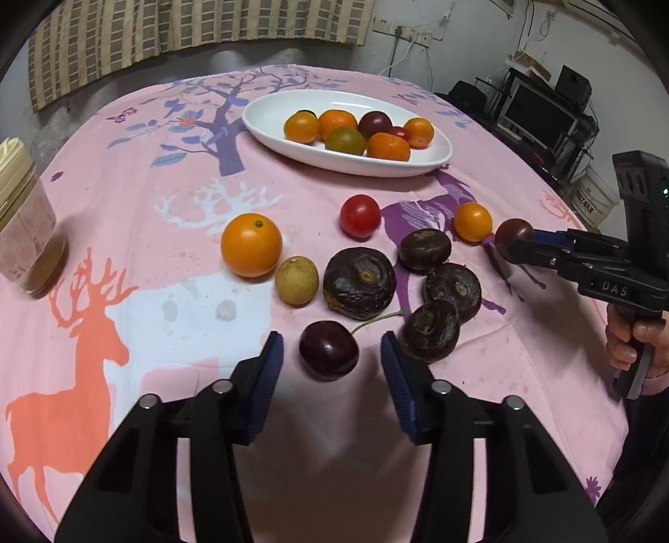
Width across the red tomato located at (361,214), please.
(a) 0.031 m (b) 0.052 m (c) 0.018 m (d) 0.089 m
(a)
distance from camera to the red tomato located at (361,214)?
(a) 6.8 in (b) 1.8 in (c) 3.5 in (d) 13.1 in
(a)
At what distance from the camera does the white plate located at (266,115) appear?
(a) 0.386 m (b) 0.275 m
(b)
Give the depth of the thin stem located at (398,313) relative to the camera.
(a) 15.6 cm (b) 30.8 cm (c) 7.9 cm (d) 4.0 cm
(a)
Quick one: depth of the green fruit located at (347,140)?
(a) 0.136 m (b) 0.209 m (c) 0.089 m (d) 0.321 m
(b)
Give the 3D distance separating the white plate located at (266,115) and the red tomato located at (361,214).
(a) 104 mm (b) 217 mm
(b)
